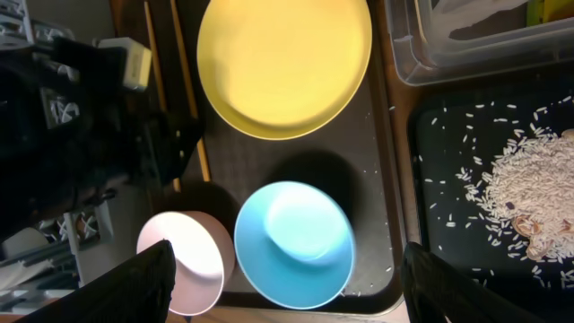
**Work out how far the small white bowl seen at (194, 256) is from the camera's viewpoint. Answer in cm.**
Approx. 36.7 cm

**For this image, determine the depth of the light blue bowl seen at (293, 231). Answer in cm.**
Approx. 31.9 cm

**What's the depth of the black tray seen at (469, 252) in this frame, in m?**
Approx. 0.265 m

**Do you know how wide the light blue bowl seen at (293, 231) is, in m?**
Approx. 0.115 m

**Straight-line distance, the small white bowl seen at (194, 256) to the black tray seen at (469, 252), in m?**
Approx. 0.304 m

